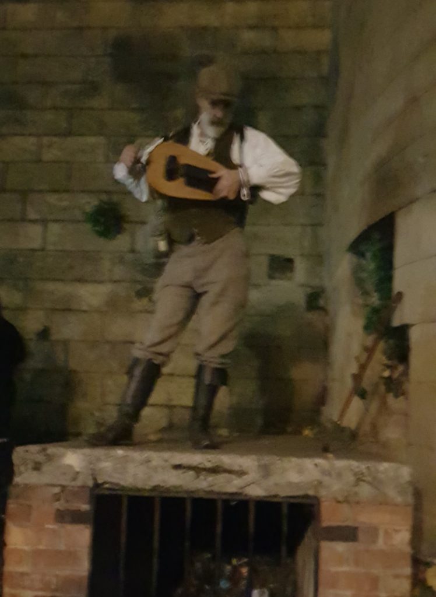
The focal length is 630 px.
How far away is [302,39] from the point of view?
3510mm

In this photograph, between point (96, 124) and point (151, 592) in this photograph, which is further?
point (96, 124)

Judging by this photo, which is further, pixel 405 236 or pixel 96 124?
pixel 96 124

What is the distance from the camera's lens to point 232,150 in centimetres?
232

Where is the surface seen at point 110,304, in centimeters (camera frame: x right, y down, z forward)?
(-59, 3, 345)

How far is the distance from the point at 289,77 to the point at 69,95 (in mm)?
1244

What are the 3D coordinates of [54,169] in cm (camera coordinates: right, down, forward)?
(-92, -73, 356)

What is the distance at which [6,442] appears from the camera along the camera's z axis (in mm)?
2230

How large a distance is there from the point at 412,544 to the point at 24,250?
2482 millimetres

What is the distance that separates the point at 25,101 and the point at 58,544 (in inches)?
98.6

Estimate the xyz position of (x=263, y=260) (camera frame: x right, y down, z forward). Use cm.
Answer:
(25, -21, 342)

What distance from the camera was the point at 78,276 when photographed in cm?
348

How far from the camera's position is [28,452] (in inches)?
85.9

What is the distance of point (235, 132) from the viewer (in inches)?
92.4

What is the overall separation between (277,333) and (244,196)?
1.26 meters

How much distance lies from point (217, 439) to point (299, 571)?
67cm

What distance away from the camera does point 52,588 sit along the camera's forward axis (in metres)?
2.14

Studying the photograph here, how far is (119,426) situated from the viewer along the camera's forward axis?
2.24m

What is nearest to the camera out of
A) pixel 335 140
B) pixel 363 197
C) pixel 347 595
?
pixel 347 595

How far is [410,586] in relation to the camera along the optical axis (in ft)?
6.74

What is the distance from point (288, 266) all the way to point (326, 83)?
1.04 m

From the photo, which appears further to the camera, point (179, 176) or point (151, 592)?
point (151, 592)

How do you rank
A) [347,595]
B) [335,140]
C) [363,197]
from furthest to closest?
[335,140], [363,197], [347,595]
